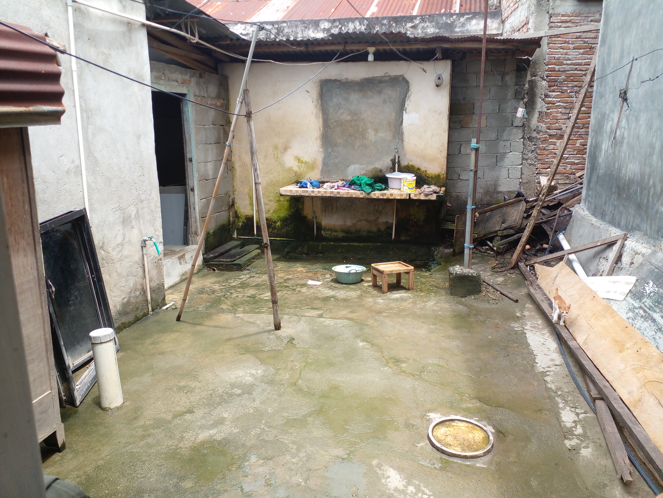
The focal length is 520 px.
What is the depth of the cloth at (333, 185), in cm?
579.1
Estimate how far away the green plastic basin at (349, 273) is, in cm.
551.0
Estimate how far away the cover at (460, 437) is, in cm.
254.7
